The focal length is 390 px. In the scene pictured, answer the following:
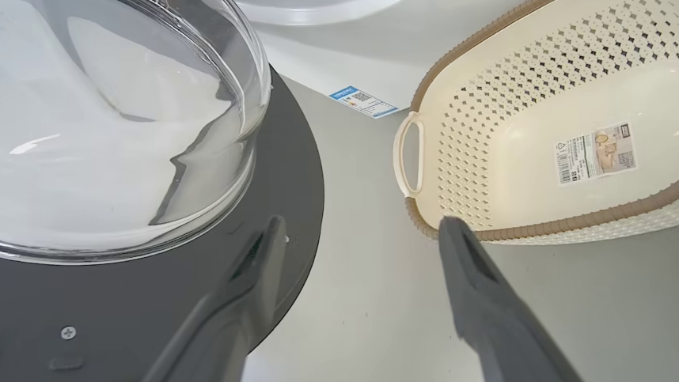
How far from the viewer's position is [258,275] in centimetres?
8.7

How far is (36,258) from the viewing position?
226 millimetres

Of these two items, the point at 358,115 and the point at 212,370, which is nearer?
the point at 212,370

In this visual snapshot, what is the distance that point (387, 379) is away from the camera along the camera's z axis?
0.597m

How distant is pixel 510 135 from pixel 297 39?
32.1cm

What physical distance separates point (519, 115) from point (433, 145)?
134 mm

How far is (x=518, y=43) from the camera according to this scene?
1.411 ft

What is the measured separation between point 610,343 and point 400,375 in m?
0.299

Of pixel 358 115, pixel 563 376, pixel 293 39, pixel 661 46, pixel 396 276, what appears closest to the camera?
pixel 563 376

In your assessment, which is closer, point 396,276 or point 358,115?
point 396,276

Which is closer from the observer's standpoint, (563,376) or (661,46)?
(563,376)

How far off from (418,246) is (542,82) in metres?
0.295

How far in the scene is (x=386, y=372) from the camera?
60.1 centimetres

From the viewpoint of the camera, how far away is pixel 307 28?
512 millimetres

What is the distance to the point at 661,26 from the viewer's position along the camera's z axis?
0.358 metres

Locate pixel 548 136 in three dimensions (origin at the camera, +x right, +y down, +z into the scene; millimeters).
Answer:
(264, -69, 486)

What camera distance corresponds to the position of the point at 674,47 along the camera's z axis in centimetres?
37.2

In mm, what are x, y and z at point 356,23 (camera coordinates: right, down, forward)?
(20, -207, 482)

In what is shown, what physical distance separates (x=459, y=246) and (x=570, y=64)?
0.454 m

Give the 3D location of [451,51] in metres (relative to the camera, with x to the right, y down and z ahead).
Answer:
(0.131, -0.164, 0.458)

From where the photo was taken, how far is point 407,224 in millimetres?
652

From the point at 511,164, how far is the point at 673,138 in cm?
17.9

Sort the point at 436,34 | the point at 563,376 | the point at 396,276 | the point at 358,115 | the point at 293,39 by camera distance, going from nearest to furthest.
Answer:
the point at 563,376 < the point at 436,34 < the point at 293,39 < the point at 396,276 < the point at 358,115
